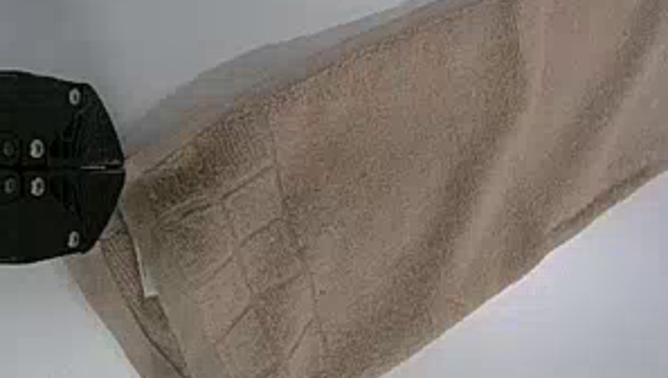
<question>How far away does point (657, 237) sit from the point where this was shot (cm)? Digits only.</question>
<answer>38.6</answer>
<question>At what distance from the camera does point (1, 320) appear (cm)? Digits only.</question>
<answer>19.7</answer>
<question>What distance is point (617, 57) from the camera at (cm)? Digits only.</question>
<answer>32.1</answer>
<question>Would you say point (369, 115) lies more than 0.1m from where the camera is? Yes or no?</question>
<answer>Yes.</answer>
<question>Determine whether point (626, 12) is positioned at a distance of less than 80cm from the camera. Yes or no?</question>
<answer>Yes.</answer>
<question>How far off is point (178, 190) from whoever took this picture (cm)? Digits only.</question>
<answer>21.0</answer>
